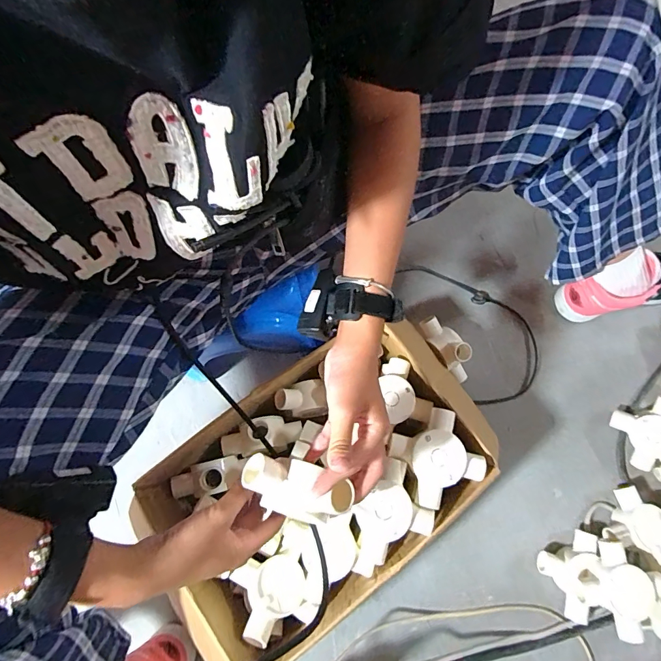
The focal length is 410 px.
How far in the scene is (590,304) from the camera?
2.076 feet

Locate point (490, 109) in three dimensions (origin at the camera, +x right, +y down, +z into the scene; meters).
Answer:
(0.158, -0.217, 0.388)

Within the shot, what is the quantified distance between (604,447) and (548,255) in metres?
0.352

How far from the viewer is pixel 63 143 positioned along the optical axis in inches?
8.21

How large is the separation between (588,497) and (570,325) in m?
0.277

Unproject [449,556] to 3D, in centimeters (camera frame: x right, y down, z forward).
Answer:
(18.0, 33.7, 60.1)

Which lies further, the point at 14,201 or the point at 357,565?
the point at 357,565

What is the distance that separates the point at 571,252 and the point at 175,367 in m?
0.525

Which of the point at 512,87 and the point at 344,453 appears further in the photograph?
the point at 512,87

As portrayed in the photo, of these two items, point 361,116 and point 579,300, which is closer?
point 361,116

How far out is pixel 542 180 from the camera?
1.582ft

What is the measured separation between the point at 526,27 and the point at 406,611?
72.6cm

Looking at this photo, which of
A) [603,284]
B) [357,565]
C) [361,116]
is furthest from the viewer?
[603,284]

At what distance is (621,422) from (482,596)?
343 millimetres

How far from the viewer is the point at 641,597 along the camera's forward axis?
500mm

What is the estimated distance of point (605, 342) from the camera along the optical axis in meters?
0.681

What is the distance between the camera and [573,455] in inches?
24.97

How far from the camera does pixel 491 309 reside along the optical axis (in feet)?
2.313

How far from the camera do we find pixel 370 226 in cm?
36.4

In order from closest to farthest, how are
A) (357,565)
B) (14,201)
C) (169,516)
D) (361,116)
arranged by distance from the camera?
(14,201) < (361,116) < (357,565) < (169,516)

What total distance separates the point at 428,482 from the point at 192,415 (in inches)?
15.90

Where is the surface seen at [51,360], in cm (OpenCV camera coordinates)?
(-22.2, 2.4, 33.7)

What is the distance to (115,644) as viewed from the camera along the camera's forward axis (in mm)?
477
